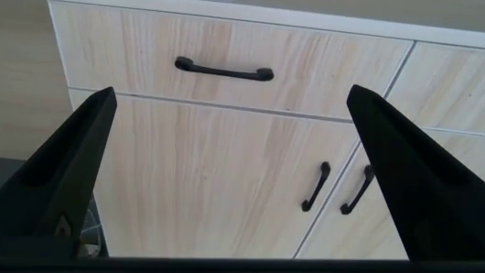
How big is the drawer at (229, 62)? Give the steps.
Physical size: about 44.3 cm
Edges: (59, 43), (390, 81)
Apparent size = sqrt((390 - 59)^2 + (81 - 43)^2) = 333 px
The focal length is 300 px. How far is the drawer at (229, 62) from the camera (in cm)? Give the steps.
Depth = focal length * physical size / apparent size = 300 * 44.3 / 333 = 39.9 cm
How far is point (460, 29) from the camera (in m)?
0.35
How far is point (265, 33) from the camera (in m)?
0.36
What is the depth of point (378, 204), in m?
0.56
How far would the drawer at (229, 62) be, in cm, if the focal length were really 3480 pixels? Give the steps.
Depth = focal length * physical size / apparent size = 3480 * 44.3 / 333 = 463.0 cm
